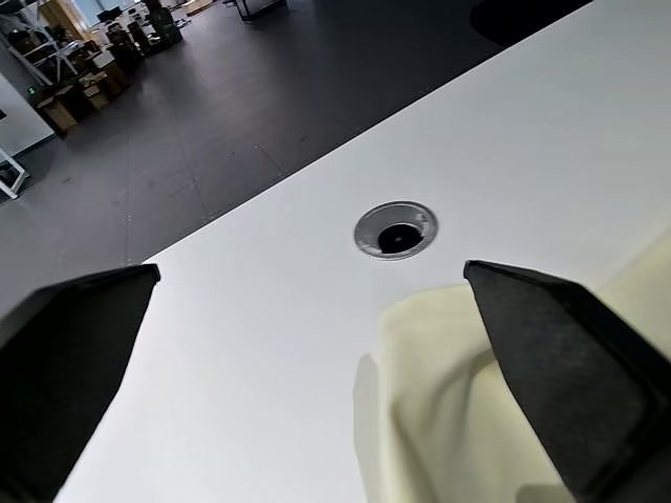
Query: So is the surface at (200,266) further from the camera than 60 centimeters, would you say?
A. Yes
B. No
Result: B. No
Query: Nearer to camera: the surface at (650,96), or the surface at (486,294)?
A. the surface at (650,96)
B. the surface at (486,294)
Result: B. the surface at (486,294)
Query: If you stretched a string from the surface at (497,411) straight to the surface at (650,96), how long would it be?
A. 10 centimeters
B. 31 centimeters
C. 6 centimeters
D. 18 centimeters
Result: B. 31 centimeters
Query: Estimate depth: the surface at (235,224).
A. 33 centimeters
B. 60 centimeters
C. 18 centimeters
D. 110 centimeters
Result: A. 33 centimeters
